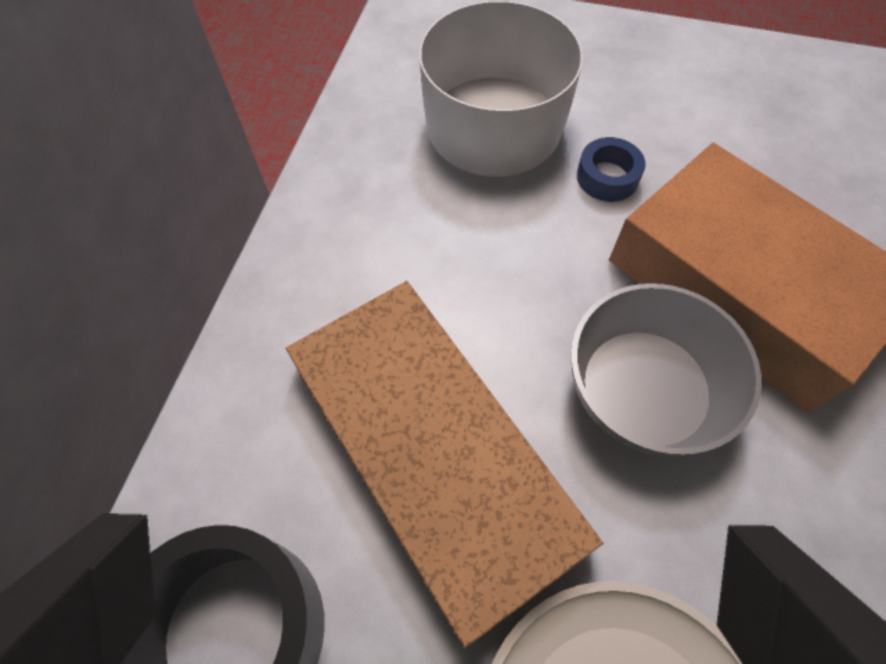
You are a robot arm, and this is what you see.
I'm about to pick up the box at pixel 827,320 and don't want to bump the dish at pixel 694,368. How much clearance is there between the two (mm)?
6
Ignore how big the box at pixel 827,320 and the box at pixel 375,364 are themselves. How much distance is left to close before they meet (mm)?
143
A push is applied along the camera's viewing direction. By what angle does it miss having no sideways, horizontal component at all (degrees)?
27
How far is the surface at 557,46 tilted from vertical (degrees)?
1
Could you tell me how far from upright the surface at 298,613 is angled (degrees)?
89
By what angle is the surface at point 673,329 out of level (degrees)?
66
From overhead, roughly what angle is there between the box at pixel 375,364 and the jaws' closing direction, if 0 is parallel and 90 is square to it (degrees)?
56
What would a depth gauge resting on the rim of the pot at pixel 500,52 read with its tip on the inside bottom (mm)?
69
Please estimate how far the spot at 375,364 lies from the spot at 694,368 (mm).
213
